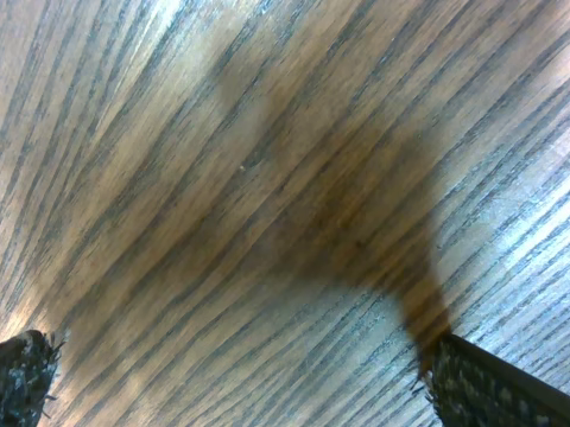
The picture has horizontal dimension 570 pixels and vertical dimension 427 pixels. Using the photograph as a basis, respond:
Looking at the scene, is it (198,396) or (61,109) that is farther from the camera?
(198,396)

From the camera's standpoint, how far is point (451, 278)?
0.093 meters

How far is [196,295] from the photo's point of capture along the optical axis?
97mm

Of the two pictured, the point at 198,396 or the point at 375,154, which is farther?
the point at 198,396

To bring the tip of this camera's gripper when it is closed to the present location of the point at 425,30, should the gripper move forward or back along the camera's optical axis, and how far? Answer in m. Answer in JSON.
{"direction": "back", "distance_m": 0.021}

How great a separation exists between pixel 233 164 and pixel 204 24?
2.8 cm

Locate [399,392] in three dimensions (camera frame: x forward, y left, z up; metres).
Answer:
(0.106, -0.030, -0.048)

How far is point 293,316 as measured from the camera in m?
0.098

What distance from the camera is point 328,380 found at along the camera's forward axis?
10.5 centimetres

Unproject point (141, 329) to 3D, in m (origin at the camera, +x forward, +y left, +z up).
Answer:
(0.101, 0.039, -0.032)

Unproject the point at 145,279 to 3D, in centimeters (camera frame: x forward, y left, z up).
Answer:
(9.6, 3.6, -1.7)

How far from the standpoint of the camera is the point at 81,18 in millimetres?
74

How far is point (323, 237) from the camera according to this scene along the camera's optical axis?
90mm

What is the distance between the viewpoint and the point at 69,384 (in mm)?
110

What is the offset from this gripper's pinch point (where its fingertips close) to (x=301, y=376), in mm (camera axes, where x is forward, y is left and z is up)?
(11, -13, -10)

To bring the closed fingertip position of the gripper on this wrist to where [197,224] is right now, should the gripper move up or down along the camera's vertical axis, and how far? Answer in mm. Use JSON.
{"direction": "up", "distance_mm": 32}

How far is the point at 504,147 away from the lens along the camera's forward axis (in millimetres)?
81

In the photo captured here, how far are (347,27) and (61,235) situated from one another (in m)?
0.081

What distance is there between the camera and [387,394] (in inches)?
4.18

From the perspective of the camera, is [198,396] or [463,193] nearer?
[463,193]

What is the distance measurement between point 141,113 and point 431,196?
65mm

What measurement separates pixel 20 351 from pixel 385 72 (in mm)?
94

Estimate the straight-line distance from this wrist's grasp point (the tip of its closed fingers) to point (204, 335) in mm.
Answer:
14

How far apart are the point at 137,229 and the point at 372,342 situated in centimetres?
6.5

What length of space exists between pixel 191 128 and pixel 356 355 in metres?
0.070
